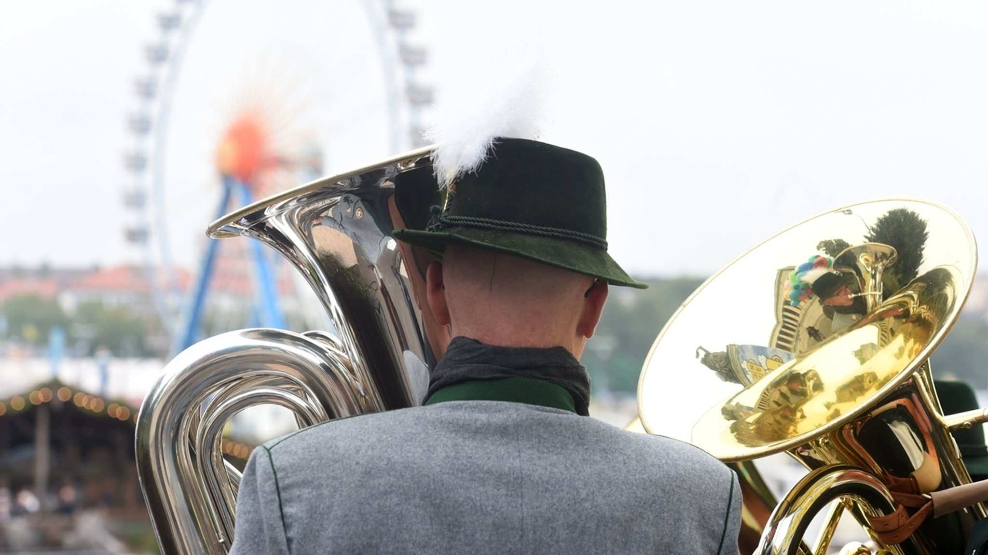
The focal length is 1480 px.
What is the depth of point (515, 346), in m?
1.419
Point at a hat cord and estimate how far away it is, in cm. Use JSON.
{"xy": [510, 225], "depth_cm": 144.8}
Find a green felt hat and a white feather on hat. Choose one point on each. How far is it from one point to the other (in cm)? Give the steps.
Green felt hat: at (528, 209), depth ≈ 146.9 cm
White feather on hat: at (489, 113), depth ≈ 149.2 cm
Difference in the image plane ≈ 10.6 cm
Depth difference = 149.2 − 146.9 = 2.3 cm
Distance = √(difference in the image plane² + depth difference²) = √(10.6² + 2.3²) = 10.8 cm
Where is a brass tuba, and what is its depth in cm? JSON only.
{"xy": [290, 358], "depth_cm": 169.8}
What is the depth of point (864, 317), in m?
1.947
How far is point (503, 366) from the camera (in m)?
1.413
